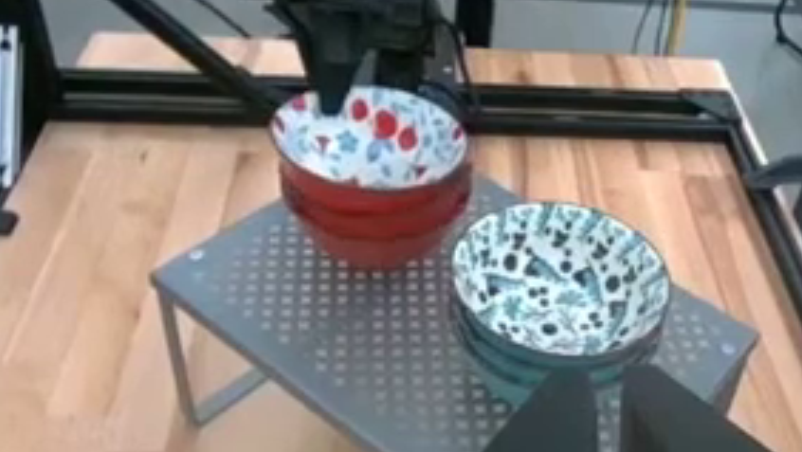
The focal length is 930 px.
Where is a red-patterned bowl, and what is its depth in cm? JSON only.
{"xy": [371, 160], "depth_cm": 57.3}
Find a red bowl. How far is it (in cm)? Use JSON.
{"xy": [356, 226], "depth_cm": 54.6}
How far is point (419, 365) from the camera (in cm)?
54.6
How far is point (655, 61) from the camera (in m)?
1.13
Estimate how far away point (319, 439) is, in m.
0.67
